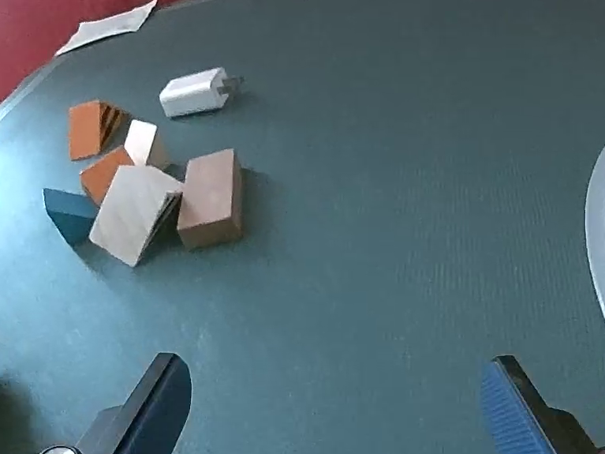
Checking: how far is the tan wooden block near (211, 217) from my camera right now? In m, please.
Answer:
Looks like 0.225 m.
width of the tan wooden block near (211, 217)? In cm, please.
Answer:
Approximately 3.1 cm.
